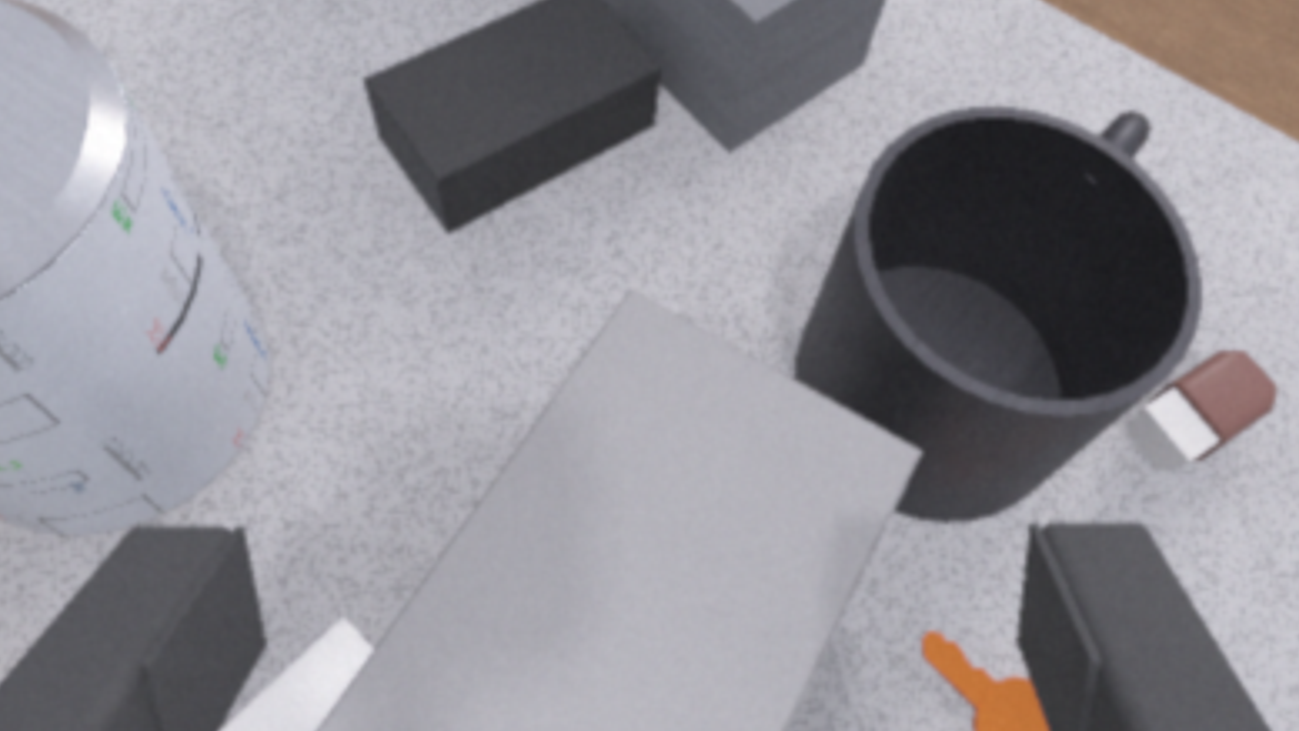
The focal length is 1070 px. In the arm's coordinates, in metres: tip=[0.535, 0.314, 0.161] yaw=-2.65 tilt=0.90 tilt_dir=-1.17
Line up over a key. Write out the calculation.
Key: at (996, 712)
Where the gripper would land, going straight down: (622, 670)
Offset right in the image ~ 0.090 m
Offset up in the image ~ 0.003 m
Image right, in the arm's axes = (cos(yaw), sin(yaw)) = (cos(-2.65), sin(-2.65)) = (-0.882, -0.472)
Image up, in the arm's axes = (-sin(yaw), cos(yaw)) = (0.472, -0.882)
Move = offset right * image right + offset up * image up = 0.090 * (-0.882, -0.472) + 0.003 * (0.472, -0.882) = (-0.078, -0.045) m
Goal = tip + move = (0.535, 0.314) + (-0.078, -0.045) = (0.457, 0.269) m
Length of the move = sqrt((-0.078)**2 + (-0.045)**2) = 0.090 m
Lined up to begin with (within 0.02 m)? 0.090 >= 0.02, so no
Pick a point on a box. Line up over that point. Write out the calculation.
Box: at (596, 675)
Where the gripper would land, going straight down: (622, 670)
Offset right in the image ~ -0.005 m
Offset up in the image ~ -0.001 m
Image right, in the arm's axes = (cos(yaw), sin(yaw)) = (cos(-2.65), sin(-2.65)) = (-0.882, -0.472)
Image up, in the arm's axes = (-sin(yaw), cos(yaw)) = (0.472, -0.882)
Move = offset right * image right + offset up * image up = -0.005 * (-0.882, -0.472) + (-0.001) * (0.472, -0.882) = (0.004, 0.003) m
Goal = tip + move = (0.535, 0.314) + (0.004, 0.003) = (0.539, 0.317) m
Length of the move = sqrt(0.004**2 + 0.003**2) = 0.005 m
Lined up to begin with (within 0.02 m)? 0.005 < 0.02, so yes
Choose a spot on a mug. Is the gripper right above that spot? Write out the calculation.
Mug: at (1003, 298)
Where the gripper would land, going straight down: (622, 670)
Offset right in the image ~ 0.107 m
Offset up in the image ~ 0.114 m
Image right, in the arm's axes = (cos(yaw), sin(yaw)) = (cos(-2.65), sin(-2.65)) = (-0.882, -0.472)
Image up, in the arm's axes = (-sin(yaw), cos(yaw)) = (0.472, -0.882)
Move = offset right * image right + offset up * image up = 0.107 * (-0.882, -0.472) + 0.114 * (0.472, -0.882) = (-0.041, -0.151) m
Goal = tip + move = (0.535, 0.314) + (-0.041, -0.151) = (0.494, 0.163) m
Length of the move = sqrt((-0.041)**2 + (-0.151)**2) = 0.156 m
Lined up (within 0.02 m)? 0.156 >= 0.02, so no
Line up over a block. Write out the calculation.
Block: at (515, 105)
Where the gripper would land, going straight down: (622, 670)
Offset right in the image ~ -0.035 m
Offset up in the image ~ 0.154 m
Image right, in the arm's axes = (cos(yaw), sin(yaw)) = (cos(-2.65), sin(-2.65)) = (-0.882, -0.472)
Image up, in the arm's axes = (-sin(yaw), cos(yaw)) = (0.472, -0.882)
Move = offset right * image right + offset up * image up = -0.035 * (-0.882, -0.472) + 0.154 * (0.472, -0.882) = (0.104, -0.119) m
Goal = tip + move = (0.535, 0.314) + (0.104, -0.119) = (0.639, 0.195) m
Length of the move = sqrt(0.104**2 + (-0.119)**2) = 0.158 m
Lined up to begin with (within 0.02 m)? 0.158 >= 0.02, so no
